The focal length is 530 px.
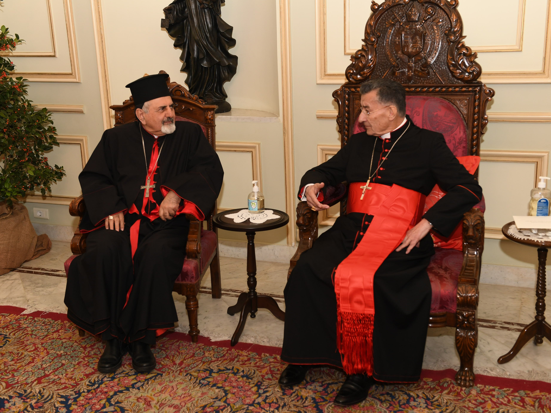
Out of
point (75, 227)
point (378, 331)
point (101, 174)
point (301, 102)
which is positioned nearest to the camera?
point (378, 331)

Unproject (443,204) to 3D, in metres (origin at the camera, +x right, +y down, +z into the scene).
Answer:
(0.85, -0.01, 2.71)

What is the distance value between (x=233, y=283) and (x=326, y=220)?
877 mm

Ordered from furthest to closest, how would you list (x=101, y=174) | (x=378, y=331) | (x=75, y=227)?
(x=75, y=227) → (x=101, y=174) → (x=378, y=331)

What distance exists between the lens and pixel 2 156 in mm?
5057

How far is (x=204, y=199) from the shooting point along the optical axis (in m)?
3.18

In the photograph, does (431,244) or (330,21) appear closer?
(431,244)

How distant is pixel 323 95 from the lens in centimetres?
396

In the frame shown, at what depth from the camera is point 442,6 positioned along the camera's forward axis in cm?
305

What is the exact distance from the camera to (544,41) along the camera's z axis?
334 cm

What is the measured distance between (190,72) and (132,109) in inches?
31.9

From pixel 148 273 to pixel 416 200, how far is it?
1522 mm

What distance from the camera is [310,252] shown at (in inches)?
112

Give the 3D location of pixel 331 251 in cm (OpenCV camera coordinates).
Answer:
(30, 24, 286)

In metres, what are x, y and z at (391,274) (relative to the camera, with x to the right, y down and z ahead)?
(0.56, 0.33, 2.57)

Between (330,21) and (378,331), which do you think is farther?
(330,21)

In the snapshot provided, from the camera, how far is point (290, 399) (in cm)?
263

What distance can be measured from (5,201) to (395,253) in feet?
11.2

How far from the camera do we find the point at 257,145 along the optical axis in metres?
4.25

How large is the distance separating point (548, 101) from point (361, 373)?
7.08 ft

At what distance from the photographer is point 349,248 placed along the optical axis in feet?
9.54

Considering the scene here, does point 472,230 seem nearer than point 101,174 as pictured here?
Yes

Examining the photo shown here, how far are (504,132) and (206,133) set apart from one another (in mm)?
1996
